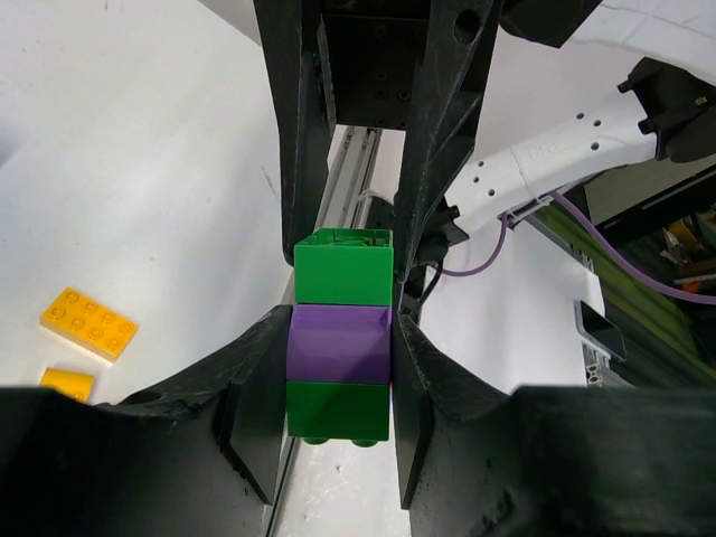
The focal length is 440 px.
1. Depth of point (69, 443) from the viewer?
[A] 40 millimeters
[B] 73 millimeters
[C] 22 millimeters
[A]
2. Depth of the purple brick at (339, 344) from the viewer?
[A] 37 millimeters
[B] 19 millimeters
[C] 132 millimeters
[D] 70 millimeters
[C]
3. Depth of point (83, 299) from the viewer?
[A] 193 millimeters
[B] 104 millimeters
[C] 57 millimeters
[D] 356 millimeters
[D]
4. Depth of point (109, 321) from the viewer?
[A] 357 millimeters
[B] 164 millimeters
[A]
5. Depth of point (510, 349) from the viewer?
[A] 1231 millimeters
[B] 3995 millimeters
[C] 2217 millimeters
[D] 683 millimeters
[D]
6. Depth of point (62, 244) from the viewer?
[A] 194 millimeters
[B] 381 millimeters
[B]
